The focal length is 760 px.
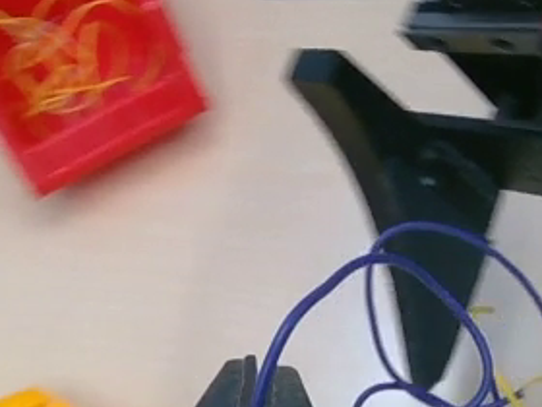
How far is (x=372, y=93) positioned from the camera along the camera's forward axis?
22.3 centimetres

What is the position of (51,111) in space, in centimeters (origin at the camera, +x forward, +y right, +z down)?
(49.4, -13.9, -5.7)

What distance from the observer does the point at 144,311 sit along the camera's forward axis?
433 millimetres

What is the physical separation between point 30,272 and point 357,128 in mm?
305

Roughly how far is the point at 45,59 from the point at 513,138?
0.37 m

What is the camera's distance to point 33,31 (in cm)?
52.0

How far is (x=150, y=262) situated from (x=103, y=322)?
0.04 m

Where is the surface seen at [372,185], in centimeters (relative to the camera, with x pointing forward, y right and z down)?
(23.9, 3.2, -0.5)

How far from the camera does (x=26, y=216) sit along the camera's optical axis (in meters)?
0.49

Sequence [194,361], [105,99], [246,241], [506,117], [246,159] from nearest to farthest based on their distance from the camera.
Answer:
1. [506,117]
2. [194,361]
3. [246,241]
4. [246,159]
5. [105,99]

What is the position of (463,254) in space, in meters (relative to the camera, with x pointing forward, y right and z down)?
(0.258, 0.066, 0.018)

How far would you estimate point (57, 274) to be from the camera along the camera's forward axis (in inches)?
18.15

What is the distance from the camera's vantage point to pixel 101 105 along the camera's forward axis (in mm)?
506

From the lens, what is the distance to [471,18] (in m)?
0.20

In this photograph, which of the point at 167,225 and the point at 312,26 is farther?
the point at 312,26

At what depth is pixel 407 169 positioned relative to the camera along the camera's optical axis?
23.6 cm

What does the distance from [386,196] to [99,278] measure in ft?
0.85

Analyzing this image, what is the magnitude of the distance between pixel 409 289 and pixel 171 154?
0.27m

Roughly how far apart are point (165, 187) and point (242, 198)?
5.3cm

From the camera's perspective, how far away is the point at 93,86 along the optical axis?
506mm

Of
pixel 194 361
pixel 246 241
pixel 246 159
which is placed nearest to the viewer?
pixel 194 361

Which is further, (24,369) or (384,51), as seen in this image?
(384,51)

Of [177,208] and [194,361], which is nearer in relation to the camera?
[194,361]
